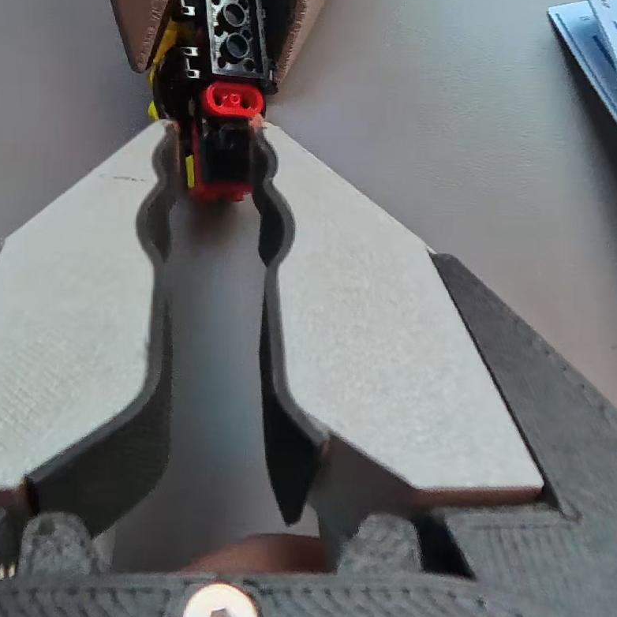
**For pixel (353,383) and pixel (218,170), which is farther from the camera?**
Pixel (218,170).

**How far would I have to move to get from pixel (203,338) to pixel (91,62) in a straight line?**
0.09 m.

**Please identify which of pixel (508,599) and pixel (91,62) is nearest the camera.**
Pixel (508,599).

**which one closer to camera, pixel (203,338) or pixel (574,516)?**
Pixel (574,516).

**How far is pixel (203,487) from where the picture was taken?**
0.15 m.

**Please estimate how far pixel (218,170) lies from pixel (574,516).**
0.10 m.

